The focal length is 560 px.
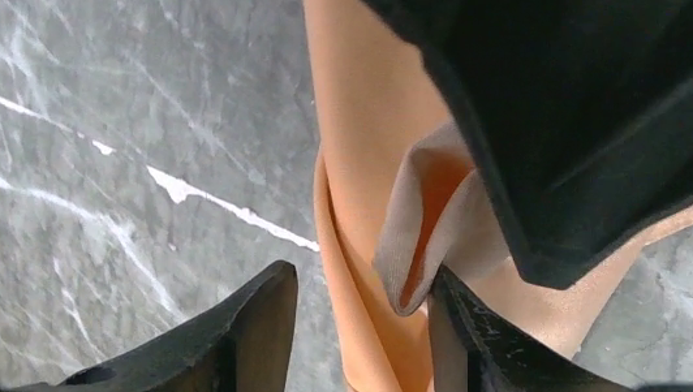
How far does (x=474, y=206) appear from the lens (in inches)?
5.55

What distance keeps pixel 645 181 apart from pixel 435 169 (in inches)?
1.96

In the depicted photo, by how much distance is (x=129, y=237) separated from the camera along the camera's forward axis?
250mm

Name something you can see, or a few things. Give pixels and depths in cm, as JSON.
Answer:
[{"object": "napkin", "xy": [379, 151], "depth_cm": 17.9}]

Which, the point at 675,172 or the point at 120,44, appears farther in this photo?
the point at 120,44

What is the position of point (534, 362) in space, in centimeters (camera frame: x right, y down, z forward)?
(2.8, 2.4, 8.0)

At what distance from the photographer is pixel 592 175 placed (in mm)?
97

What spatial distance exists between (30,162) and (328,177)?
0.157 meters

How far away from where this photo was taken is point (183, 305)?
247 millimetres

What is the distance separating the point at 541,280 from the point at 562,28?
0.189 feet

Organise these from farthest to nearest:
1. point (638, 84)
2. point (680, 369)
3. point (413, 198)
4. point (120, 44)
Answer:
point (120, 44), point (680, 369), point (413, 198), point (638, 84)

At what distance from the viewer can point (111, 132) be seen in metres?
0.240

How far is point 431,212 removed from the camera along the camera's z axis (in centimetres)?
13.8

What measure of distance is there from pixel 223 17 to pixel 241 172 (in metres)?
0.057

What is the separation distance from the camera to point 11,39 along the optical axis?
0.250 metres

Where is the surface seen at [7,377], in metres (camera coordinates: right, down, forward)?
(-0.180, 0.097, 0.307)

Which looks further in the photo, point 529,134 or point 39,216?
point 39,216

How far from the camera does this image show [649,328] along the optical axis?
0.567 ft
